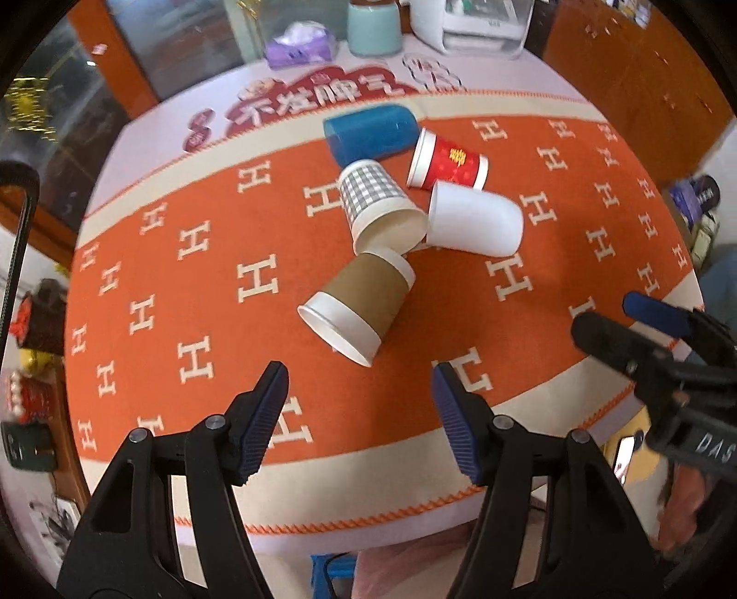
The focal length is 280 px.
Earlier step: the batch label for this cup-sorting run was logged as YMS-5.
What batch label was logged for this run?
YMS-5
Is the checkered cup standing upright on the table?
No, the checkered cup is lying on its side.
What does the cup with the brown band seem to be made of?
It seems to be made of paper.
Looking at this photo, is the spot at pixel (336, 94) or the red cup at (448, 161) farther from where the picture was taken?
spot at pixel (336, 94)
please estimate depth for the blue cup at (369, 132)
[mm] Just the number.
358
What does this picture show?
A black gripper is held over a table with an orange patterned covering, where several cups of different colours lie on their sides.
